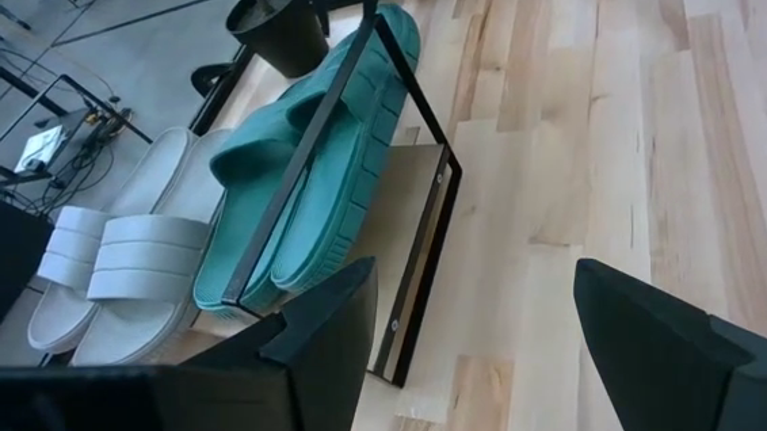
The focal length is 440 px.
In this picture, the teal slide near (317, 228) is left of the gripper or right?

left

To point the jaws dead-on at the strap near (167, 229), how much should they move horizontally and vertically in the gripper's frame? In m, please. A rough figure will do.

0.24 to the left, 0.10 down

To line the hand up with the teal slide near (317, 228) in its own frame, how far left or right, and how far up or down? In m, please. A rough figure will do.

0.08 to the left, 0.04 down

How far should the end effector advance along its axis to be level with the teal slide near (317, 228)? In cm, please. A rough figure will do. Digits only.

13

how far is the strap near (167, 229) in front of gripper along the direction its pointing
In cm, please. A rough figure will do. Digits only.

24

